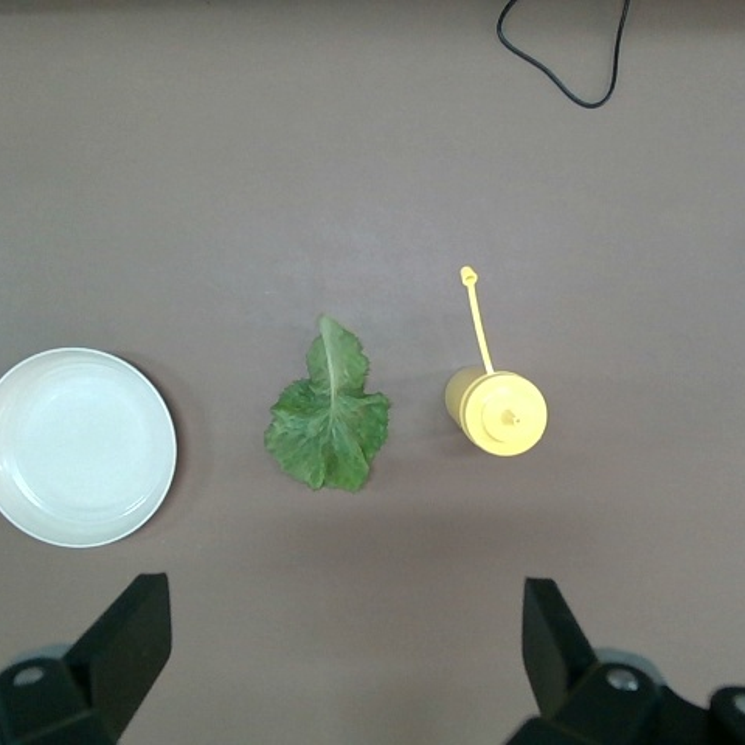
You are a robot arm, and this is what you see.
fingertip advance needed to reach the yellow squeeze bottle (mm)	275
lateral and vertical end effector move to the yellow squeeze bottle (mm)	92 right and 2 up
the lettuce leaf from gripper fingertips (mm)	433
